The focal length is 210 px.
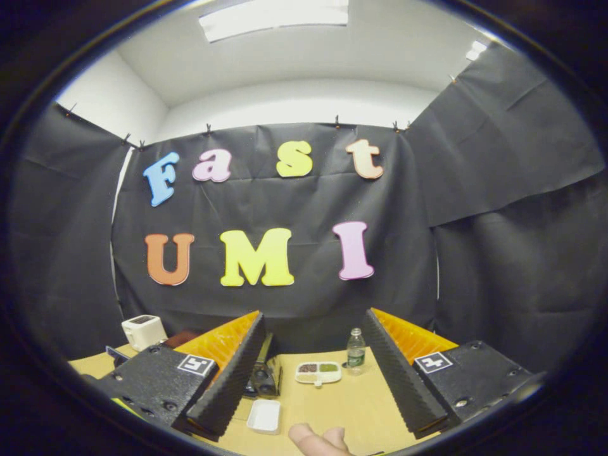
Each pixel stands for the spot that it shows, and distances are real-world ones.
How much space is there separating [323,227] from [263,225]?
302 mm

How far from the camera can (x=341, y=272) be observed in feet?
3.105

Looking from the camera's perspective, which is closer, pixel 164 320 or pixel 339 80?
pixel 164 320

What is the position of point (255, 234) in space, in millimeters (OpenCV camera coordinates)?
(-244, 37, 1007)

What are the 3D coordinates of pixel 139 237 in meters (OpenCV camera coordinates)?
(-0.891, 0.054, 0.839)

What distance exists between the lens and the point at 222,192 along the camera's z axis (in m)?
1.053

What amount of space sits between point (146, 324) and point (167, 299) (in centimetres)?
20.3

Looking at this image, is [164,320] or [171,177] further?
[171,177]

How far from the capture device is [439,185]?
880 mm

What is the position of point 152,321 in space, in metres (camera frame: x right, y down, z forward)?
(-0.730, 0.503, 0.677)

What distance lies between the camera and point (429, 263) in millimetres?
931

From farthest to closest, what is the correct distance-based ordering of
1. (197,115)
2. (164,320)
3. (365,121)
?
1. (197,115)
2. (365,121)
3. (164,320)

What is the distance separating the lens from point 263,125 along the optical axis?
1214mm

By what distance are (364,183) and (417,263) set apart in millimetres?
571

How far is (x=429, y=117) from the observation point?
848 mm

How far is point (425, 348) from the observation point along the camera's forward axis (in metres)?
0.078

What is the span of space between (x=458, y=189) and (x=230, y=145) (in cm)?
130.8

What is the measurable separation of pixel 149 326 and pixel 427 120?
191.0cm

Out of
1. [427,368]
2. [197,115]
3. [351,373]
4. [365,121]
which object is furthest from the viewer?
[197,115]

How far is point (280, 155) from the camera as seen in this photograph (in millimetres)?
1139

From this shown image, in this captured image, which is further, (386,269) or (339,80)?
(339,80)

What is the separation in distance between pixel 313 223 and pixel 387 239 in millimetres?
397

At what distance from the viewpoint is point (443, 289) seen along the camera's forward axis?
82.5 cm
